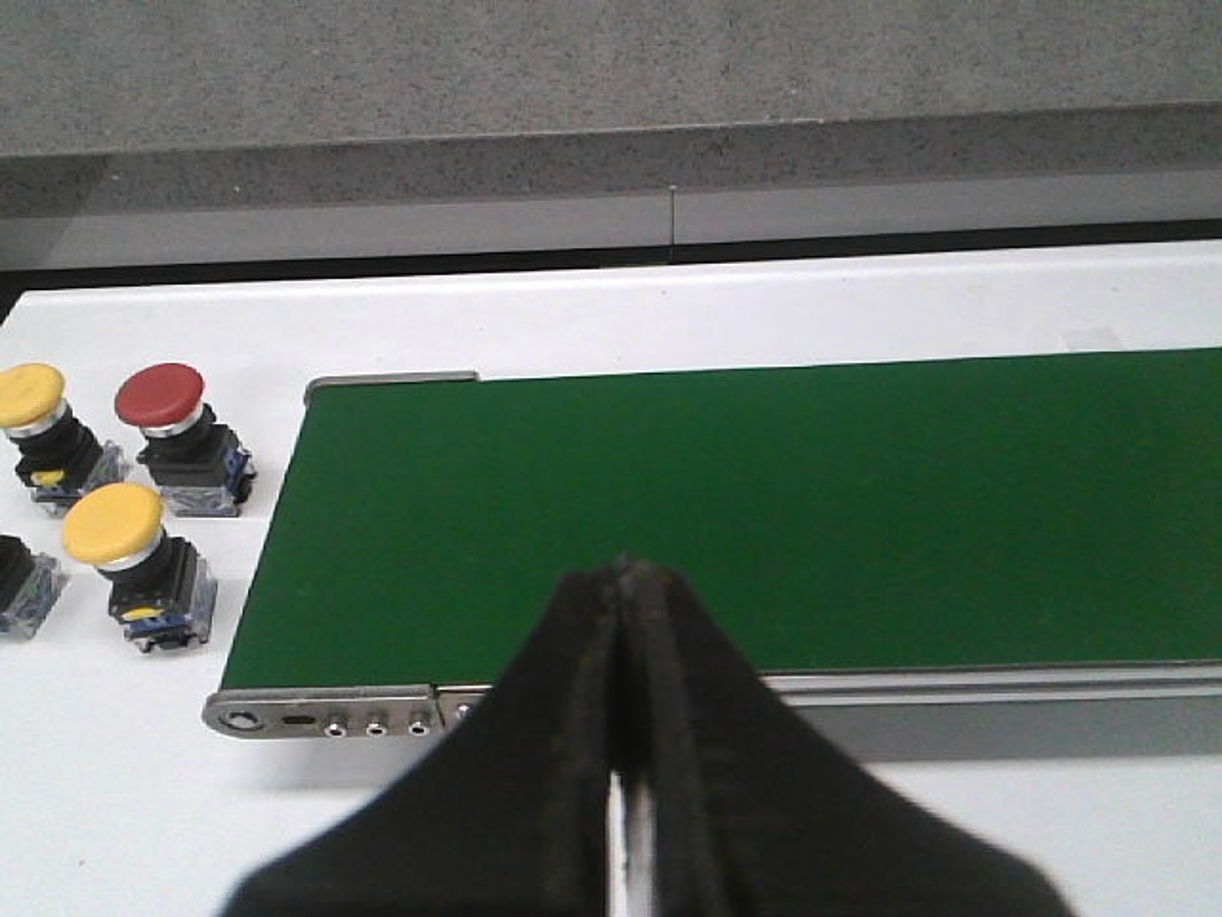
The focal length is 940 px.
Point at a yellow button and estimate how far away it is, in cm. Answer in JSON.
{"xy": [111, 524], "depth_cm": 36.9}
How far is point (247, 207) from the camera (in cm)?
55.6
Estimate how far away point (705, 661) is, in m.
0.09
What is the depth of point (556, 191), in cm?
54.6
